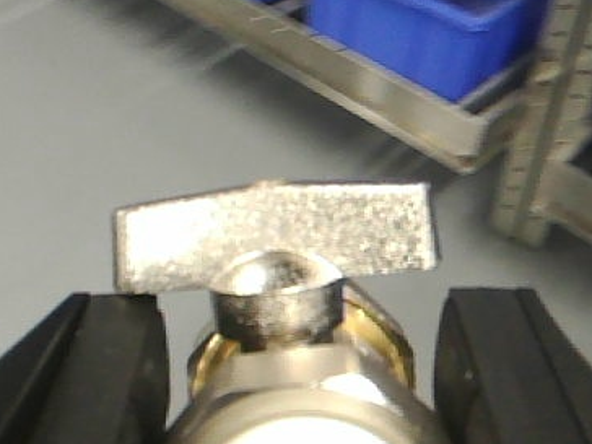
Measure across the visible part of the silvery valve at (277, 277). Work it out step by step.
Physical span ≈ 2.5 cm
Opposite edges: (266, 182), (285, 344)
Apparent span = √((285 - 266)² + (344 - 182)²) = 163 px
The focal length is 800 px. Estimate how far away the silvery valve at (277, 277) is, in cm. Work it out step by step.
Distance from the camera = focal length · physical span / apparent span = 800 · 2.5 / 163 = 12.3 cm
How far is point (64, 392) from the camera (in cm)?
9.7
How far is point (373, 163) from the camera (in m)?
1.665
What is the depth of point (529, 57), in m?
1.401
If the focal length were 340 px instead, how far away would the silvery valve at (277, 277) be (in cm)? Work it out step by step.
Distance from the camera = focal length · physical span / apparent span = 340 · 2.5 / 163 = 5.2 cm
